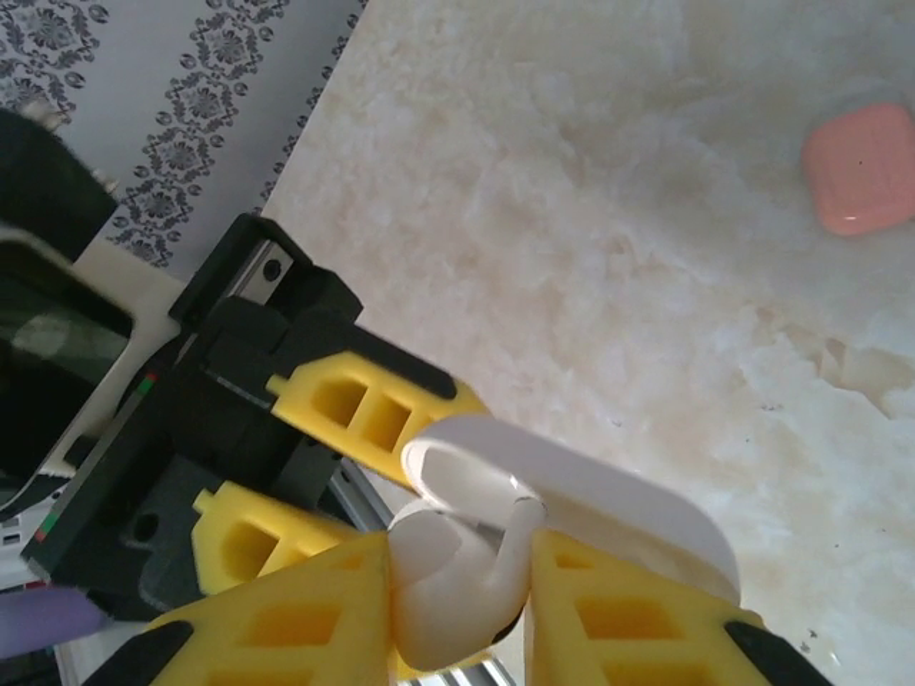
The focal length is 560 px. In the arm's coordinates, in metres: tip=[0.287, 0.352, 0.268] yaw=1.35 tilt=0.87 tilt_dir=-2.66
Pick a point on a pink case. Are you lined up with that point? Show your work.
Pink case: pixel (859, 156)
Going straight down, the gripper lands at: (461, 561)
Gap right in the picture: about 0.061 m
Gap up in the picture: about 0.155 m
Picture right, in the arm's axes = (cos(yaw), sin(yaw)) = (cos(1.35), sin(1.35)) = (0.219, 0.976)
Picture up, in the arm's axes = (-sin(yaw), cos(yaw)) = (-0.976, 0.219)
Move = gap right * picture right + gap up * picture up = 0.061 * (0.219, 0.976) + 0.155 * (-0.976, 0.219) = (-0.138, 0.093) m
New position = tip + move = (0.287, 0.352) + (-0.138, 0.093) = (0.149, 0.445) m
Distance to move = sqrt((-0.138)^2 + 0.093^2) = 0.166 m
Lined up (within 0.02 m)? 0.166 >= 0.02, so no
